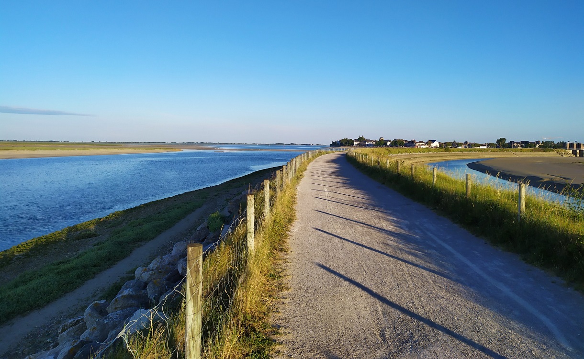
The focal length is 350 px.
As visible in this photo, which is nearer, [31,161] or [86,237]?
[86,237]

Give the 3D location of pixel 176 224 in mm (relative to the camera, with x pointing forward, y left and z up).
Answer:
(16000, 5238, -2036)

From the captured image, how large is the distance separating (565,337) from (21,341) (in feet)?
31.2

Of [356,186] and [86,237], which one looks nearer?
[86,237]

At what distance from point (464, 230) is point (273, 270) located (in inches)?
214

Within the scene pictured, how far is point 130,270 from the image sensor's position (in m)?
10.7

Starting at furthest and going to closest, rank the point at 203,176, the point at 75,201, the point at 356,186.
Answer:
1. the point at 203,176
2. the point at 75,201
3. the point at 356,186

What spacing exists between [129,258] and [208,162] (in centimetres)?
6052

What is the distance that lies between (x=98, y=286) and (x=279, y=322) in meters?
7.47

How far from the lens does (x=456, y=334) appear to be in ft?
13.5

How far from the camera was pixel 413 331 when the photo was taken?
418cm

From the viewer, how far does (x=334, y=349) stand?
12.6 ft

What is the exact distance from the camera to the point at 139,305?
679cm

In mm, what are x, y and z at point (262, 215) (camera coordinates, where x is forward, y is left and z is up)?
(8188, 685, -830)

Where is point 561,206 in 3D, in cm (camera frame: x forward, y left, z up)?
(927, -711, -71)

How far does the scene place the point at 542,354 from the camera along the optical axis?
3.67 m

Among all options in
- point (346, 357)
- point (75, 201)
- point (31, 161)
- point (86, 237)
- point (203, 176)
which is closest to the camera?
point (346, 357)

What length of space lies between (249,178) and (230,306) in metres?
30.4

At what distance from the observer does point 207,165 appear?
2505 inches

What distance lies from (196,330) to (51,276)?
938 cm

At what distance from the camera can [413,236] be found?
8.57 metres

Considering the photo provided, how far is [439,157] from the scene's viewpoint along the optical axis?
7819cm

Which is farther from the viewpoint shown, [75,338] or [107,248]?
[107,248]
